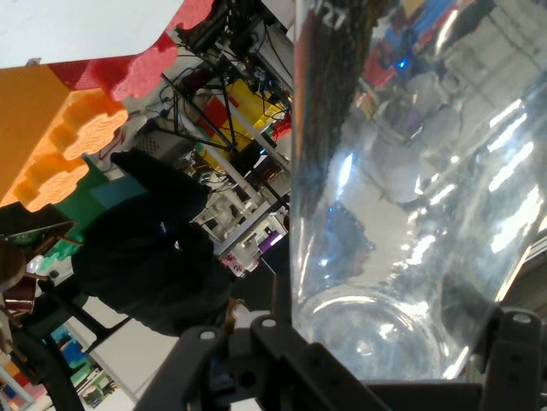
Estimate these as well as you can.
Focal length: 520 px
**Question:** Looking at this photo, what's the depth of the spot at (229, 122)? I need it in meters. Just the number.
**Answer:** 2.32

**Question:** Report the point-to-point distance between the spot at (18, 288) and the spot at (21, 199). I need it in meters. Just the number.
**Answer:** 0.38

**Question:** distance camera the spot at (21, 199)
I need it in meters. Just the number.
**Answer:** 0.93

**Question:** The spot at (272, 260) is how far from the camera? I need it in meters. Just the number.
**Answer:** 2.75

